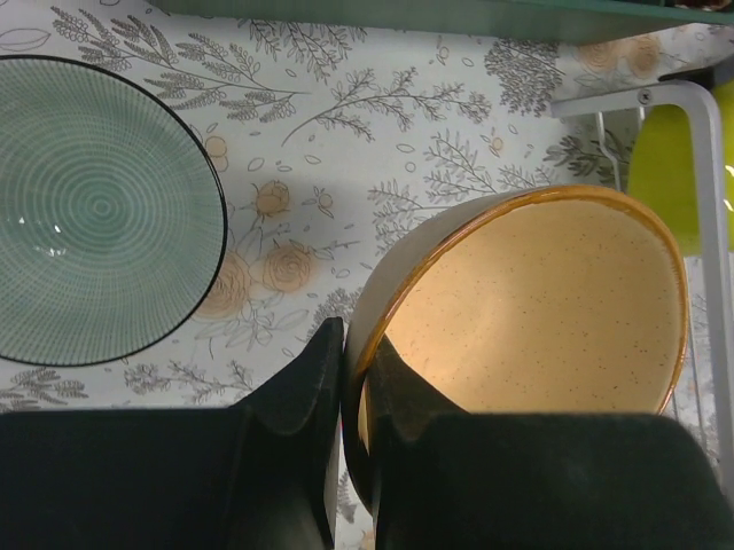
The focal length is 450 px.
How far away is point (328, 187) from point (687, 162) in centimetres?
19.1

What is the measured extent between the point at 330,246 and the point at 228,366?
0.089m

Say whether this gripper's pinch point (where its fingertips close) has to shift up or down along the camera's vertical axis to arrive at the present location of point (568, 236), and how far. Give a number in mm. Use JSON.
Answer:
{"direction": "up", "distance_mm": 32}

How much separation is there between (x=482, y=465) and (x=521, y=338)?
150 mm

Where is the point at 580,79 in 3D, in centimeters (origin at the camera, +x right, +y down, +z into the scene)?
(14.6, -13.1, 29.1)

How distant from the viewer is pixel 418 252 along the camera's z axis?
110 mm

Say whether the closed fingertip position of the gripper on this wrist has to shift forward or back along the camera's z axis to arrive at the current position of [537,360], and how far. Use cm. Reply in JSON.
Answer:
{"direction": "forward", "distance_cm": 2.0}

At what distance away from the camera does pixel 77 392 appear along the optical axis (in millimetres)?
230

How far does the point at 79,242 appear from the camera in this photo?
0.205 m

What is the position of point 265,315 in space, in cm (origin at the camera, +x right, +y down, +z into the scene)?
(-5.2, 2.1, 25.5)

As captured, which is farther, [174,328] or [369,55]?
[369,55]

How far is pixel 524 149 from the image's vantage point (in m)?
0.289

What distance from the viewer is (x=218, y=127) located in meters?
0.224

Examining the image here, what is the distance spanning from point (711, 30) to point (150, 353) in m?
0.431

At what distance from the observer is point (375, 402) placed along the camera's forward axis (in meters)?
0.085

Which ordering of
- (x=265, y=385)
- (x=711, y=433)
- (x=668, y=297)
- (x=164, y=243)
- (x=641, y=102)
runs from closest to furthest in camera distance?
(x=265, y=385) < (x=668, y=297) < (x=164, y=243) < (x=641, y=102) < (x=711, y=433)

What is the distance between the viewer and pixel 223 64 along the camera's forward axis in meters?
0.218

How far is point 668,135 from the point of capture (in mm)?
241

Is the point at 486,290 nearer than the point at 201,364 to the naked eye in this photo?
Yes

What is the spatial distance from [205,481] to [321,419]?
48 mm

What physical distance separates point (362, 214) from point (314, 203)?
2.9 cm

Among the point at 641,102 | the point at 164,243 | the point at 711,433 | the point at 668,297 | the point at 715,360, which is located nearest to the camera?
the point at 668,297

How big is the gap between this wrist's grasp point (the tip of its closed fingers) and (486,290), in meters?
0.055

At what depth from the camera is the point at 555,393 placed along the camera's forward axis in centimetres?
16.5

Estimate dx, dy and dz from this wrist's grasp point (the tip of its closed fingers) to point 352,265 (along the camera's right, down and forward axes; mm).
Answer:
(-2, -26, 117)

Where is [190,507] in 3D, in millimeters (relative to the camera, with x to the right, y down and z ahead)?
(-11, 15, 30)
